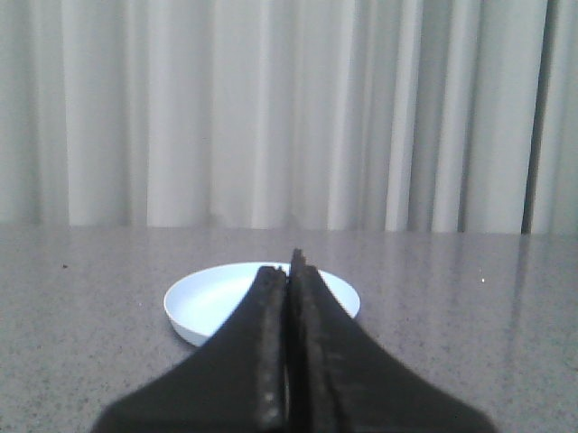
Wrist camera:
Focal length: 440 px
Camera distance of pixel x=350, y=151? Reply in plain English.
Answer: Measured from the camera, pixel x=350, y=151 is 76.1cm away.
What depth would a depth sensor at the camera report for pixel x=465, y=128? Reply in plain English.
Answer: Pixel x=465, y=128 lies at roughly 77.5cm from the camera.
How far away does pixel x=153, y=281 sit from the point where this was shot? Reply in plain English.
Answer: Seen from the camera, pixel x=153, y=281 lies at a depth of 51.4cm.
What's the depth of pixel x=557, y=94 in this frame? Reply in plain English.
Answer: Seen from the camera, pixel x=557, y=94 lies at a depth of 75.9cm.
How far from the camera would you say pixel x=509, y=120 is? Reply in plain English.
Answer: Seen from the camera, pixel x=509, y=120 lies at a depth of 77.2cm.
